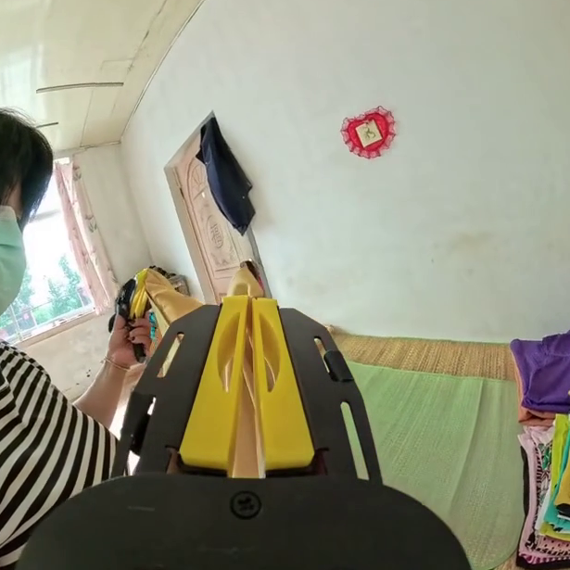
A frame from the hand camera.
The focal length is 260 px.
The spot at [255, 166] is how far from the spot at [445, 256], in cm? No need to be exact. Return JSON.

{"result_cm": 143}

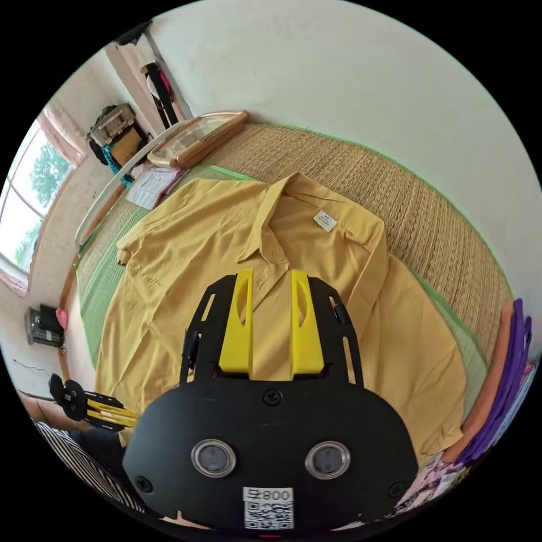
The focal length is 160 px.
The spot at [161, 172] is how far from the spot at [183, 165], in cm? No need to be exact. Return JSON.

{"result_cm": 18}

